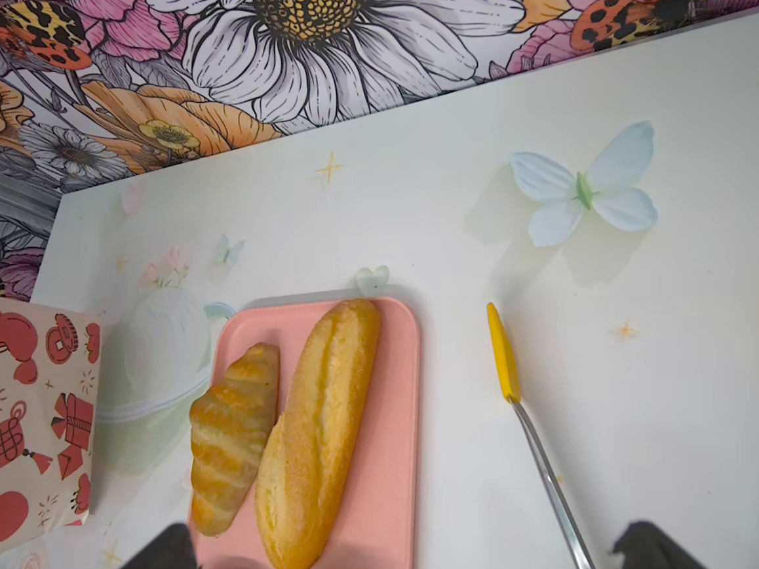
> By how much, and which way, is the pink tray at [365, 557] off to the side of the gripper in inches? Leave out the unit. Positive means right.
-1.3
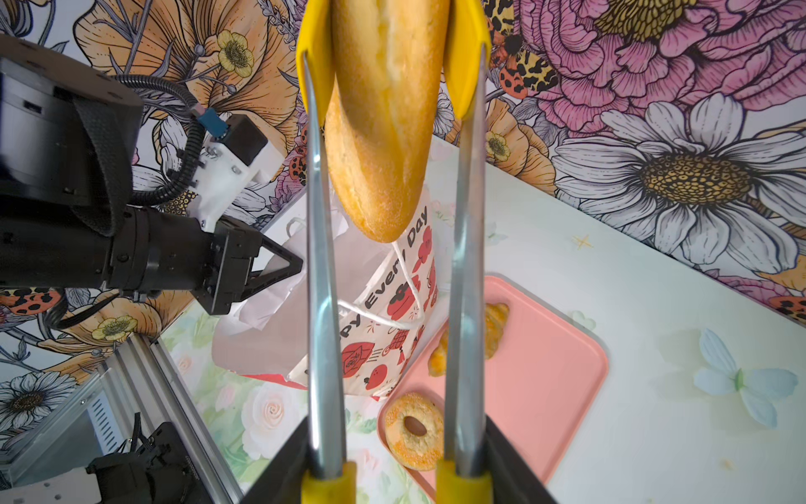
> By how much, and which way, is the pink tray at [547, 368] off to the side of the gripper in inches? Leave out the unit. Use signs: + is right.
8.7
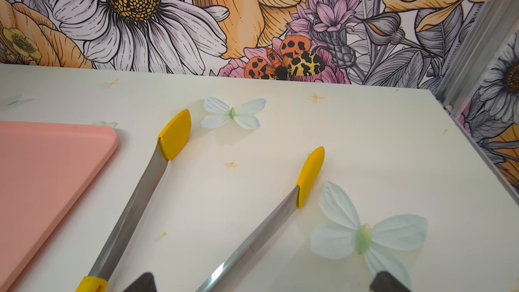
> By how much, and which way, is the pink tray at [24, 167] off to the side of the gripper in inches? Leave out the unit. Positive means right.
-11.0
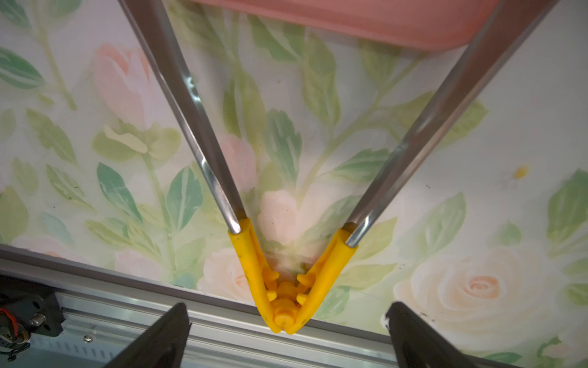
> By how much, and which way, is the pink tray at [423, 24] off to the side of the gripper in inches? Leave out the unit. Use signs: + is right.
2.6
